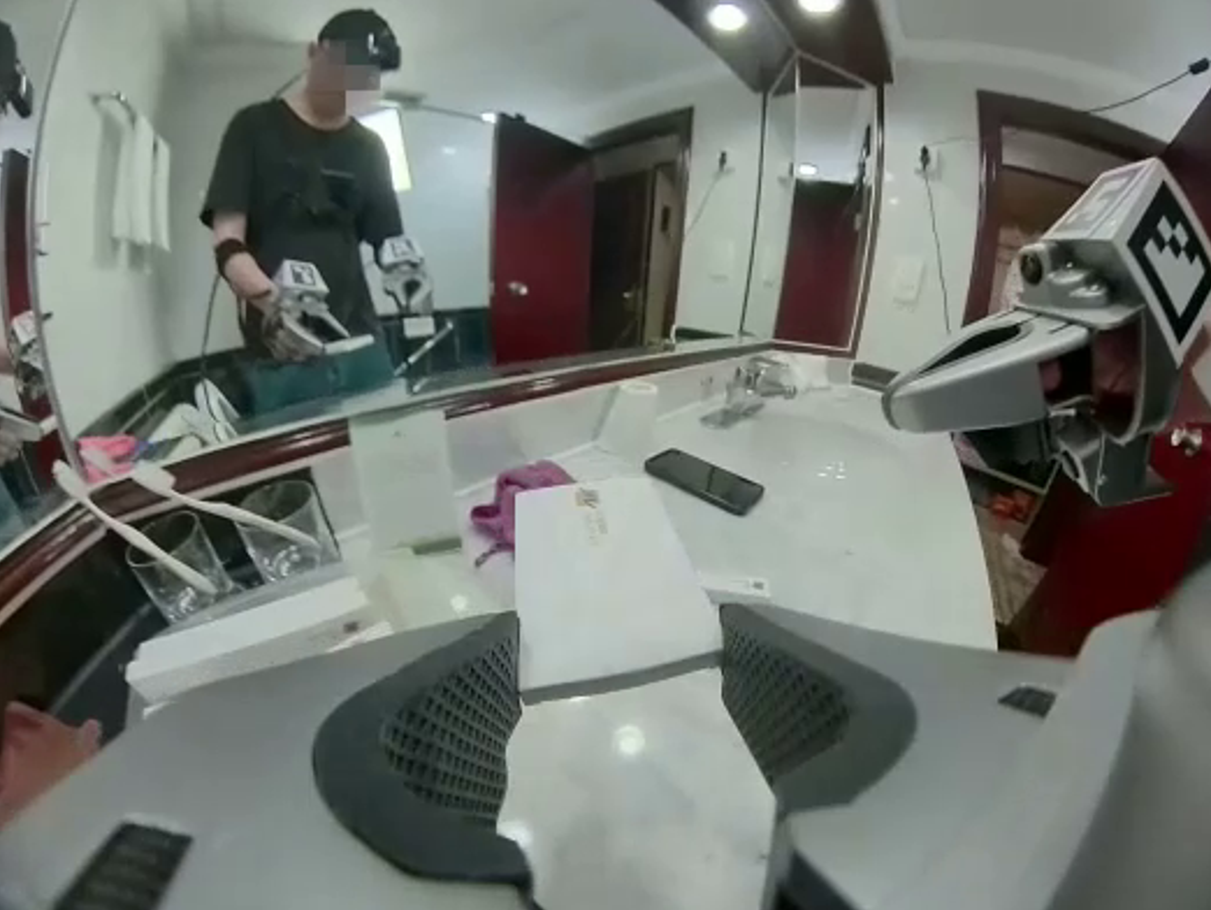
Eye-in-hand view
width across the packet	0.064 m
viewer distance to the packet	0.117 m
